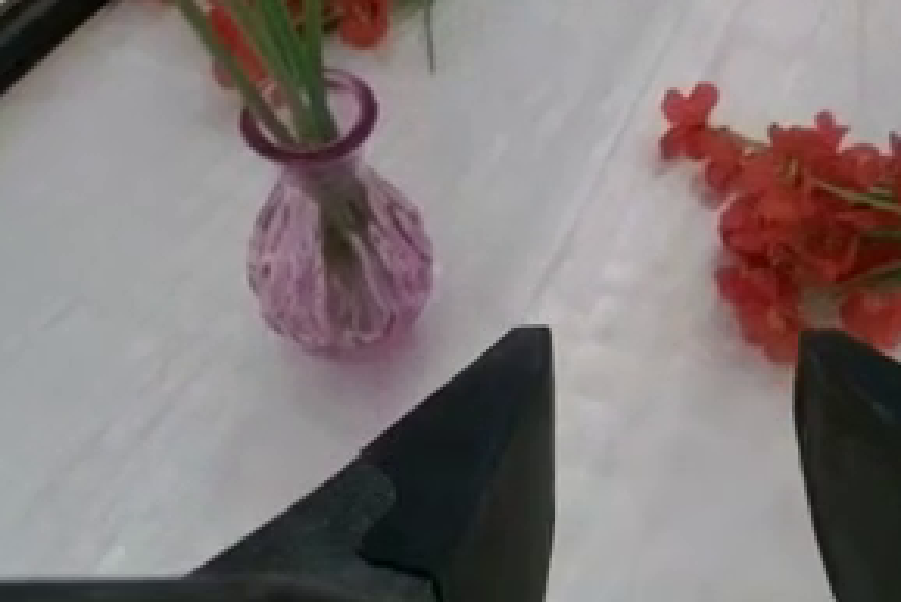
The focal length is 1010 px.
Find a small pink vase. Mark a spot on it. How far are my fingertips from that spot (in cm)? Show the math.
Where the fingertips would meet: pixel (677, 379), depth: about 11.0 cm
Small pink vase: pixel (341, 235), depth: about 31.0 cm
Forward = object depth - fingertip depth = 31.0 - 11.0 = 20.0 cm
Right of the fingertips: about -8.4 cm
Down from the fingertips: about -0.9 cm
Total distance = sqrt(forward^2 + right^2 + down^2) = sqrt(20.0^2 + (-8.4)^2 + (-0.9)^2) = 21.7 cm
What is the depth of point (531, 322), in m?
0.370
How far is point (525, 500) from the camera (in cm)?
8.2
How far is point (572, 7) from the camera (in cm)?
47.4
